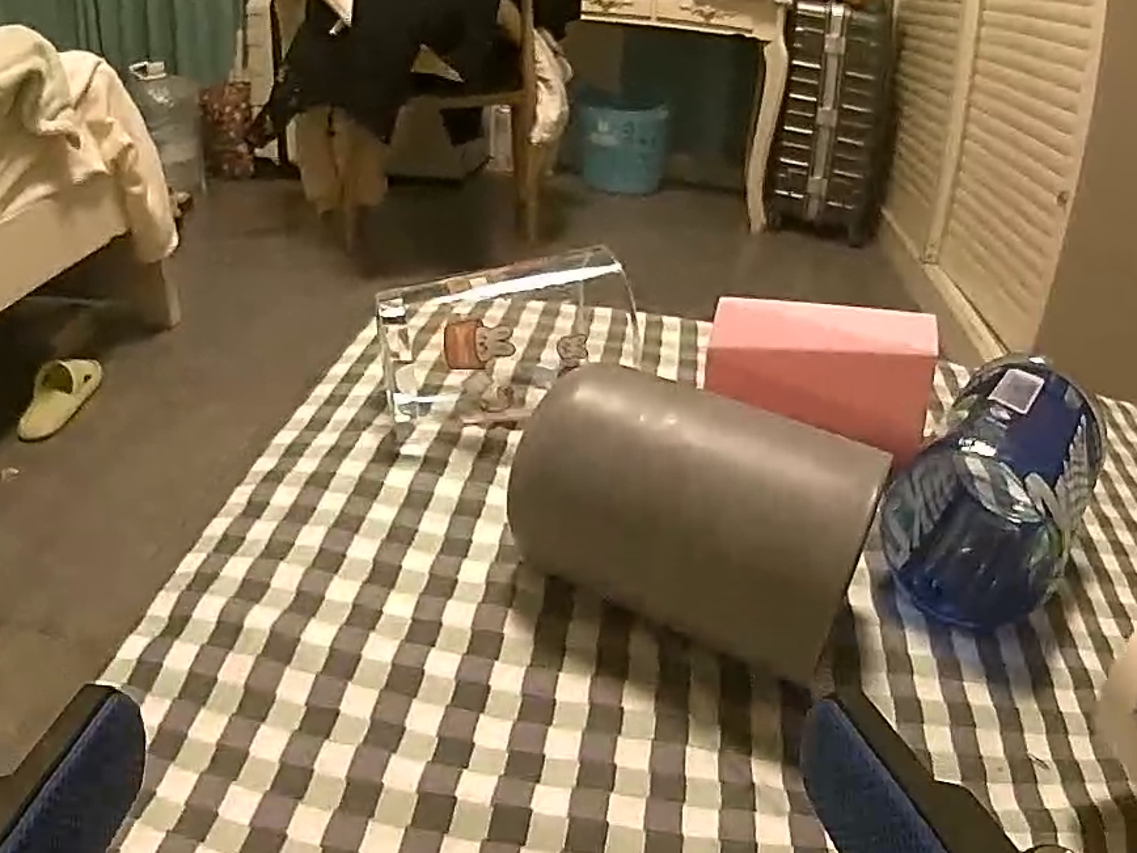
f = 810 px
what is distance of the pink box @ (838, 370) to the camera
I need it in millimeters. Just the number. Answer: 297
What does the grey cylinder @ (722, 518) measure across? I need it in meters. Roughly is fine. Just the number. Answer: 0.07
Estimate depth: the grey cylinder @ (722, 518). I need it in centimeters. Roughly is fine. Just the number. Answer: 20
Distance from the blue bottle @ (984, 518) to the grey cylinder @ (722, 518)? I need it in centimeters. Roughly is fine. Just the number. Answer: 10
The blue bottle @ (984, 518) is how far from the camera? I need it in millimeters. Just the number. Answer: 215
